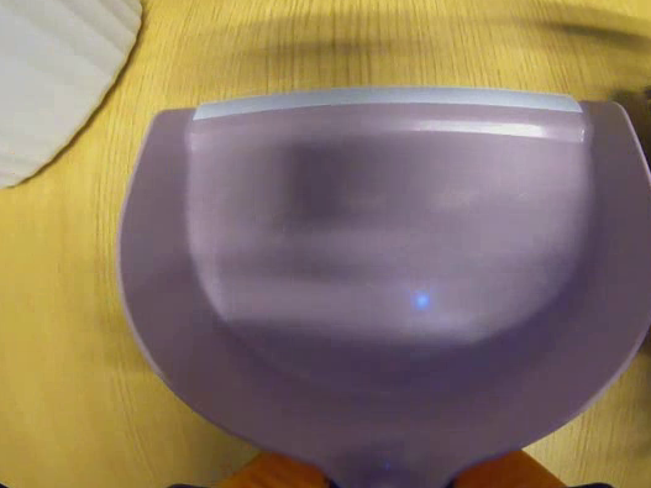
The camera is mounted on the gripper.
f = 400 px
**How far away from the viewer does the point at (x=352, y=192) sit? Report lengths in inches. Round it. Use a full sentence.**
From the look of it, the point at (x=352, y=192) is 6 in from the camera.

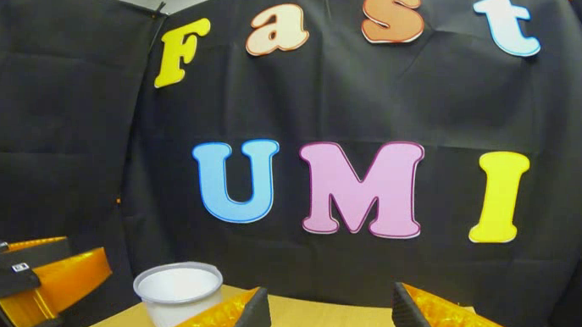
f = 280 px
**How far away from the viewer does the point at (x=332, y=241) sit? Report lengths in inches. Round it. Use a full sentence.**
From the look of it, the point at (x=332, y=241) is 26 in from the camera.

